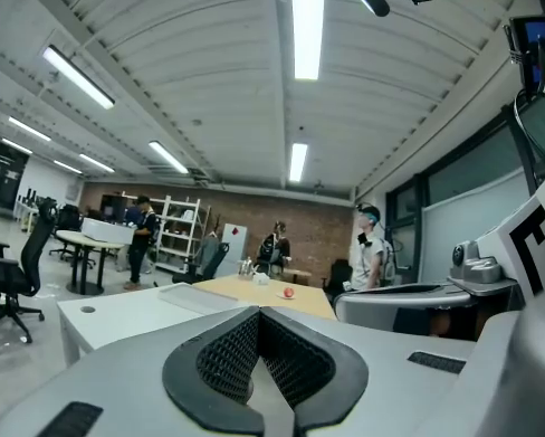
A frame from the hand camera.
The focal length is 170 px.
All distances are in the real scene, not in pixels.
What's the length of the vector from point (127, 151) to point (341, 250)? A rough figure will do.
Best guess: 5.9 meters.
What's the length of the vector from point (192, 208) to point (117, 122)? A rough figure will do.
Best guess: 2.6 meters.
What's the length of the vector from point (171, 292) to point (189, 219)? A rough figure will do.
Best guess: 3.4 meters.
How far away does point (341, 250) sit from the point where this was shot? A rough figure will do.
About 4.1 meters from the camera.
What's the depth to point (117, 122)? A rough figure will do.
Depth: 2.2 meters.
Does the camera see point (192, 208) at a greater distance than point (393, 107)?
yep
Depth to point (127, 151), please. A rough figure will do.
About 3.2 meters from the camera.
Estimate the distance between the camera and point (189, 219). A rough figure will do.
It's roughly 3.8 meters from the lens.
